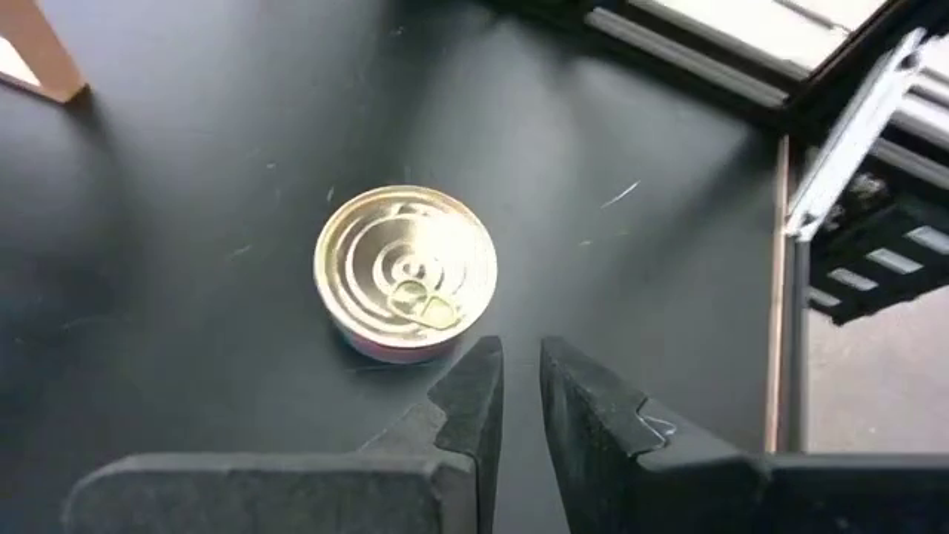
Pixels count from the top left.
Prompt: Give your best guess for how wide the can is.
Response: 86 millimetres

